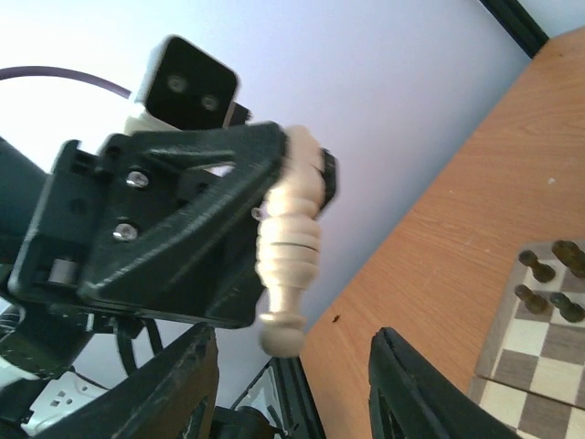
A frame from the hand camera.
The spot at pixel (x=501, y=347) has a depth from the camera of 30.9 cm.
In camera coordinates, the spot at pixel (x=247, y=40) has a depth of 59.9 cm.
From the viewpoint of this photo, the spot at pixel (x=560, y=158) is 42.4 cm away.
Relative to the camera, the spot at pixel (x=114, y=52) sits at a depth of 56.5 cm.
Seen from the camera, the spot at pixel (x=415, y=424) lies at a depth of 6.1 cm.
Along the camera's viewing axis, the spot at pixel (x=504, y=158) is 51.1 cm out.
